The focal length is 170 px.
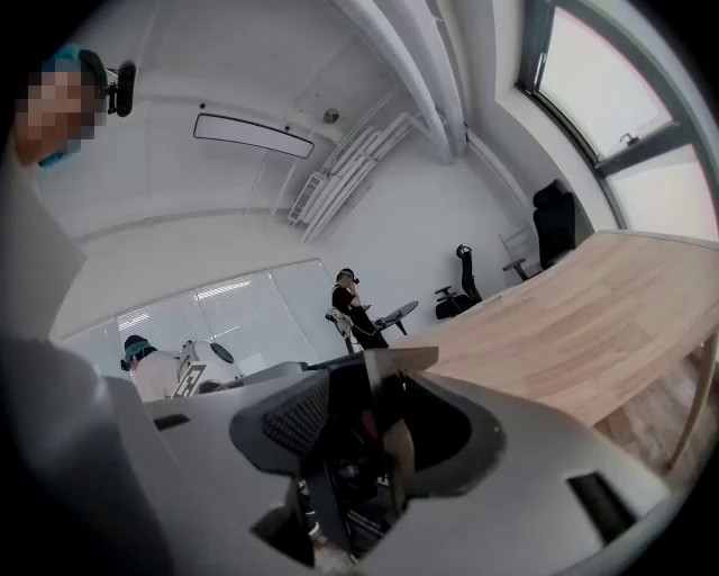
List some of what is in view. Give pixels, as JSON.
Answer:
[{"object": "table", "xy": [583, 327]}]

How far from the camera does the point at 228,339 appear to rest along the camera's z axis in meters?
1.726

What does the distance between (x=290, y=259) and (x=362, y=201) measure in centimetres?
162.5

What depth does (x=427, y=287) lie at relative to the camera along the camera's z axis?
8.292ft

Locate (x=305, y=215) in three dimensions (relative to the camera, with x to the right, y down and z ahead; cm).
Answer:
(-98.3, -126.3, 270.2)

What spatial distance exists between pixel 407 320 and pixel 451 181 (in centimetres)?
223.7

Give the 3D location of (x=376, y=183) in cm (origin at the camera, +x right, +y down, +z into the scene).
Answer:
(23.9, -173.5, 254.3)

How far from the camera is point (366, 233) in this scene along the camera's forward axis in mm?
2860

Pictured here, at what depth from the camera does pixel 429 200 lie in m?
2.197

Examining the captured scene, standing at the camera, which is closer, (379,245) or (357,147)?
(357,147)

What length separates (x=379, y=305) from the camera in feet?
10.053

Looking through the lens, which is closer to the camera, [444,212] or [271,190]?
[444,212]

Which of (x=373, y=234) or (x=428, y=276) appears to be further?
(x=373, y=234)

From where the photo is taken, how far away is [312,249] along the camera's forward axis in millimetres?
3353

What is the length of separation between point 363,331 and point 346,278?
0.685 meters

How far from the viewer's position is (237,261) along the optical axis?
223.3cm

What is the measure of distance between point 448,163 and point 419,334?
2.300 m

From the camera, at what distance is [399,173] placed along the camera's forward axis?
2.306 metres
